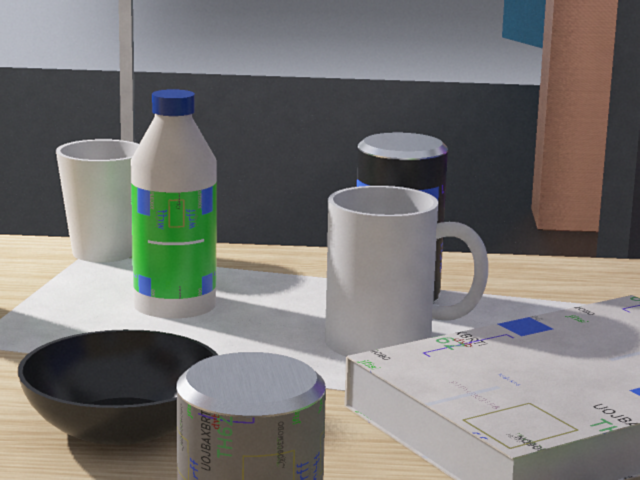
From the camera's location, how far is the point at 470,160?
172.30 inches

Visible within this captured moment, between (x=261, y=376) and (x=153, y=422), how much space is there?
19.5cm

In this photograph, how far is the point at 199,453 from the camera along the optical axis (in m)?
0.626

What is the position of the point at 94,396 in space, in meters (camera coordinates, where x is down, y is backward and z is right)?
(0.097, -0.902, -0.140)

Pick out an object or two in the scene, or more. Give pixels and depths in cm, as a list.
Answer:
- book (514, 396): 84.5 cm
- bowl (110, 381): 91.2 cm

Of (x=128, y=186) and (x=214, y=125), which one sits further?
(x=214, y=125)

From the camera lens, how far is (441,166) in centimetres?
105.4

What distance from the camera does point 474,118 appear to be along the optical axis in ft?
16.173

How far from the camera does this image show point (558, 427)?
2.644 feet

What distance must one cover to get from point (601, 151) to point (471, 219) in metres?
0.383

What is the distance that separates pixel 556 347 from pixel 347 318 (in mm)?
145

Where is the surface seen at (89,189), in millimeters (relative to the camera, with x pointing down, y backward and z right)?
(-40, -1142, -181)

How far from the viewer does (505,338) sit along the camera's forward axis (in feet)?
3.063

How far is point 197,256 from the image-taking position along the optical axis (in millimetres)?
1043

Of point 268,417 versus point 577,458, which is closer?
point 268,417

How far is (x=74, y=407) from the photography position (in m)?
0.811

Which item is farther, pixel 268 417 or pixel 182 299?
pixel 182 299

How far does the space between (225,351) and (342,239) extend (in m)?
0.113
